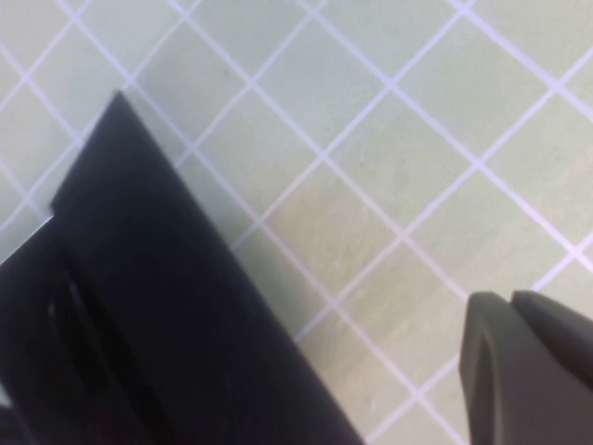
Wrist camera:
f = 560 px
Using depth, how far is point (x=51, y=288) from point (x=572, y=300)? Reply in plain English.
Straight-line distance, point (x=51, y=288) to point (x=572, y=300): 21.2 centimeters.

Estimate depth: point (x=572, y=300). Reply in plain English.
Point (x=572, y=300) lies at roughly 21.1 centimeters from the camera.

Does point (x=364, y=82) appear closer to the camera than point (x=29, y=87) in this picture?
yes

What is the distance between the camera and point (x=425, y=79)? Reply in plain English.
The estimated depth of point (x=425, y=79) from the camera is 23.2 centimeters.

